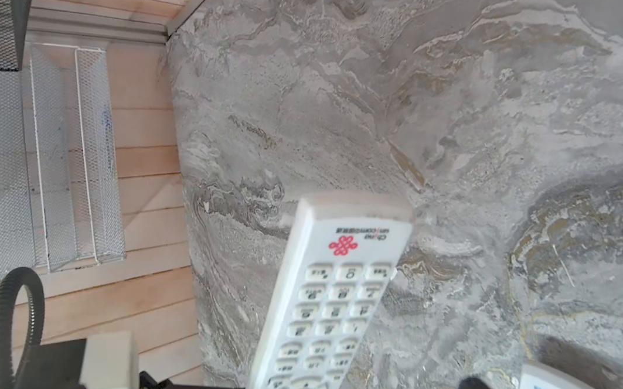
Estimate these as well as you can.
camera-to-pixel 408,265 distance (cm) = 36
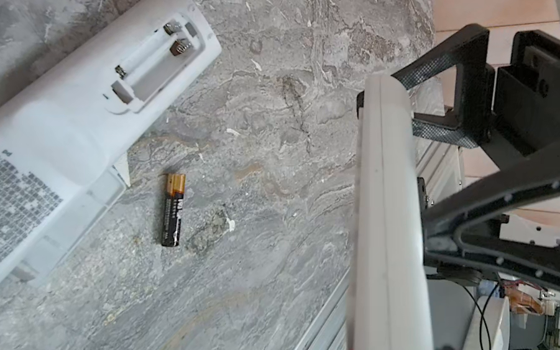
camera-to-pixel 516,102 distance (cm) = 19
